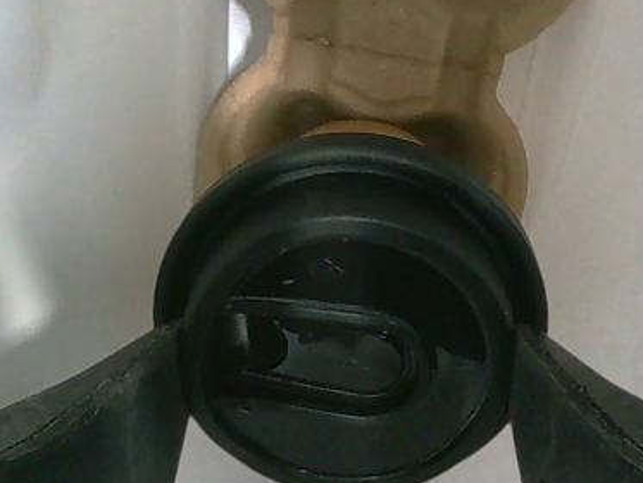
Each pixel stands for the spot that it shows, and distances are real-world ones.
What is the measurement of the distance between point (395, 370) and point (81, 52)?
5.77 inches

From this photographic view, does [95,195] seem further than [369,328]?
Yes

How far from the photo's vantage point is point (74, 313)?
0.844 feet

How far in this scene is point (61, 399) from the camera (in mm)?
102

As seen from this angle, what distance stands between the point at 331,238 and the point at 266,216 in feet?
0.046

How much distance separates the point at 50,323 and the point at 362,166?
16.4 centimetres

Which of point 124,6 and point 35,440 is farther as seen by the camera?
point 124,6

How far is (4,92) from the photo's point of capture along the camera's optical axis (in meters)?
0.212

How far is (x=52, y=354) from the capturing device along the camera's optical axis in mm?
259

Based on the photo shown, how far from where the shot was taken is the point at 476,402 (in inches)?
5.59

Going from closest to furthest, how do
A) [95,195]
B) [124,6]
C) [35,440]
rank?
[35,440] → [124,6] → [95,195]

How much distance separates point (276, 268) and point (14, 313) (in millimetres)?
147

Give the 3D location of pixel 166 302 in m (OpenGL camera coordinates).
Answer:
(-0.034, -0.013, -0.151)

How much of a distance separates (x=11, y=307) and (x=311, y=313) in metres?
0.150

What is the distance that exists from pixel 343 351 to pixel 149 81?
13.5 cm

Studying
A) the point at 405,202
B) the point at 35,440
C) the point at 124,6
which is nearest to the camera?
the point at 35,440

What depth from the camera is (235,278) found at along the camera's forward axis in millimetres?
135

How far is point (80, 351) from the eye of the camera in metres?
0.265

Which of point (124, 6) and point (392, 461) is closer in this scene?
point (392, 461)

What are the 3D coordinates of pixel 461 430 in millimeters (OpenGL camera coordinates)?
(30, -41, -145)

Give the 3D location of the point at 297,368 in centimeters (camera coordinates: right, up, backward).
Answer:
(-0.5, -2.7, -14.6)

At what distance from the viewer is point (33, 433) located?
87 millimetres

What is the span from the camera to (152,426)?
0.124 metres
